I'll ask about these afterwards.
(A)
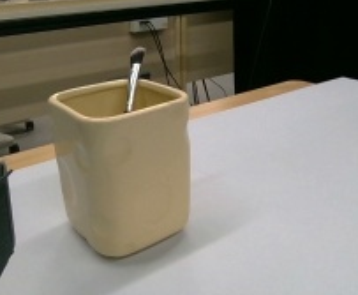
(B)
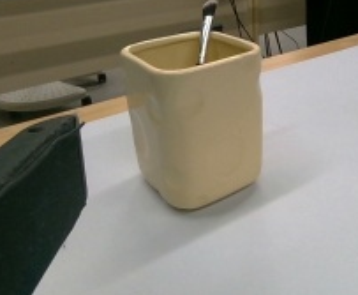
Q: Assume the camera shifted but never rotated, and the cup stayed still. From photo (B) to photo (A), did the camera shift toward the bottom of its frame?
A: no
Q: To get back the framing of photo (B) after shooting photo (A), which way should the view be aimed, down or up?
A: down
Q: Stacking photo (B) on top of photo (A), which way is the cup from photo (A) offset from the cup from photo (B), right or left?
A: left
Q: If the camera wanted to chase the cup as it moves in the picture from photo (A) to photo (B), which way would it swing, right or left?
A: right
